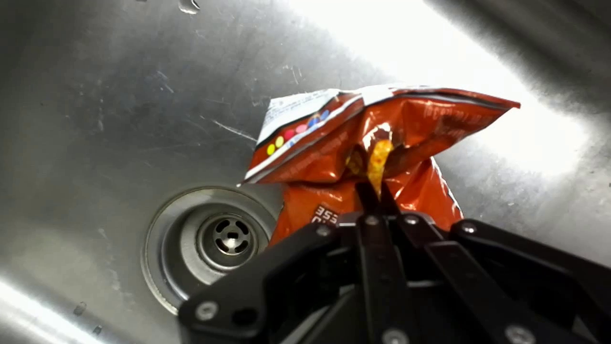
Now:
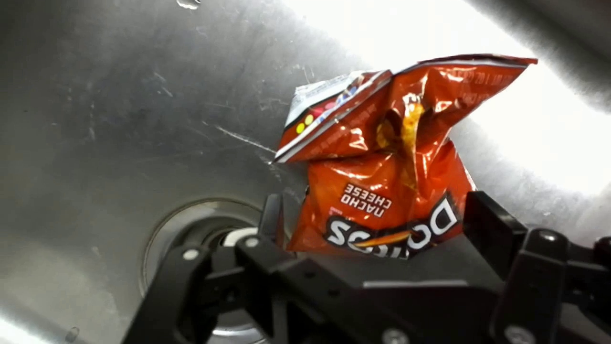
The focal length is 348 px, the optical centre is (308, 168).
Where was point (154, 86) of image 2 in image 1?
[157, 83]
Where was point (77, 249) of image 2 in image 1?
[86, 230]
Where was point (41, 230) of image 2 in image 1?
[53, 212]
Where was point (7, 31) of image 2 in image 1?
[26, 32]
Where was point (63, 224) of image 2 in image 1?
[73, 207]
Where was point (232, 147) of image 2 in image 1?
[227, 140]
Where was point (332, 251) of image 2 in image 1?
hidden
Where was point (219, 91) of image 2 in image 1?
[216, 88]
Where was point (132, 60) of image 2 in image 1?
[138, 60]
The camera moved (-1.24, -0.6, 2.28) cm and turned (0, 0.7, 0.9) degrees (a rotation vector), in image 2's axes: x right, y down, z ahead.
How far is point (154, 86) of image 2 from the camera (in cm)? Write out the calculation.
In image 1: (157, 83)
Lens distortion: small
Corrected for the turn = (157, 83) rotated by (0, -0.7, -0.9) degrees = (151, 85)
Disparity in x = 151 - 154 = -3 px, too small to triangulate
Estimated depth ~ 22.8 cm
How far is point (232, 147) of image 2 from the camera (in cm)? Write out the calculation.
In image 1: (227, 140)
Lens distortion: small
Corrected for the turn = (227, 140) rotated by (0, -0.7, -0.9) degrees = (222, 141)
Disparity in x = 222 - 232 = -10 px
Pixels from centre = 222 - 308 = -86 px
Depth = (focal length * move right - pixels from centre * move ahead) / disparity = (348 * (-1.24) - (-86) * 2.28) / (-10) = (-431.52 - (-196.08)) / (-10) = -235.44 / (-10) = 23.5 cm
